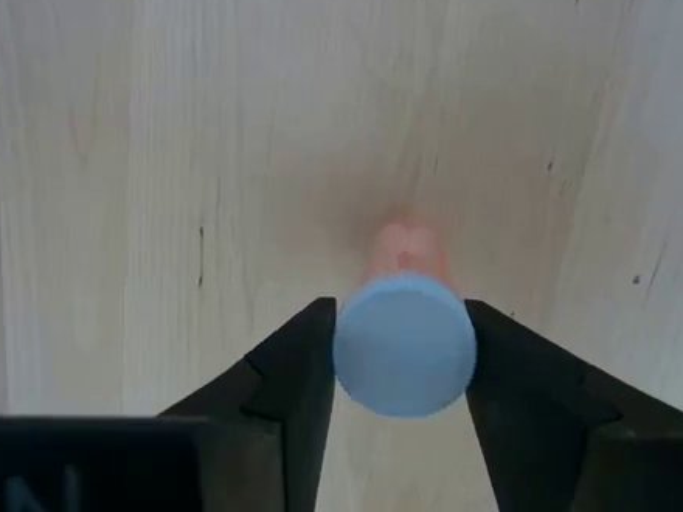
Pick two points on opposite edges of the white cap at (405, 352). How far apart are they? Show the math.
True size ≈ 2.6 cm
Opposite edges: (405, 273), (405, 416)
Size in pixels = 416 − 273 = 143 px
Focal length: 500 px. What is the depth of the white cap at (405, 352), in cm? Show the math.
Depth = focal length × true size ÷ size in pixels = 500 × 2.6 ÷ 143 = 9.1 cm
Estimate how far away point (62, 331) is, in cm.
18.3
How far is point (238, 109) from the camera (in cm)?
15.5
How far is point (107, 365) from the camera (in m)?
0.18
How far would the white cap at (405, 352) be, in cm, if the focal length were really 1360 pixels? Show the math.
Depth = focal length × true size ÷ size in pixels = 1360 × 2.6 ÷ 143 = 24.7 cm
